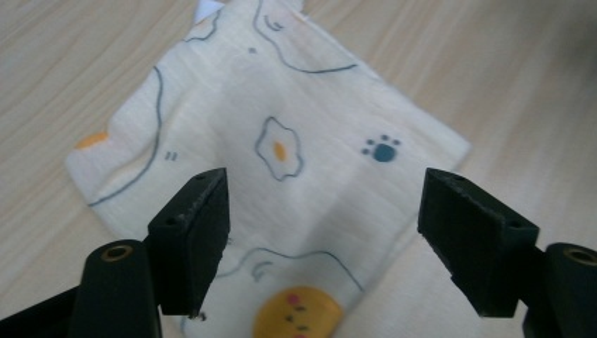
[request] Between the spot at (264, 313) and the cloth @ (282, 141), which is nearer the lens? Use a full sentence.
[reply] Of the cloth @ (282, 141) and the spot at (264, 313), the camera is closer to the spot at (264, 313).
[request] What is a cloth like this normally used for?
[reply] It is normally used for wiping or drying things.
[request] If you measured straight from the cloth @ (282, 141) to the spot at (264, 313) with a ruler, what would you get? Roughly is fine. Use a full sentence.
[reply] As the crow flies, the cloth @ (282, 141) to the spot at (264, 313) is 8 cm.
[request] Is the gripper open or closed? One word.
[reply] Open
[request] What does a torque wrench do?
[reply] It tightens a bolt or nut to a set amount of torque.
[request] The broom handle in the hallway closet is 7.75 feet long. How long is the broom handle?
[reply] 7.75 feet
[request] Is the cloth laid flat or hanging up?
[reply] Laid flat
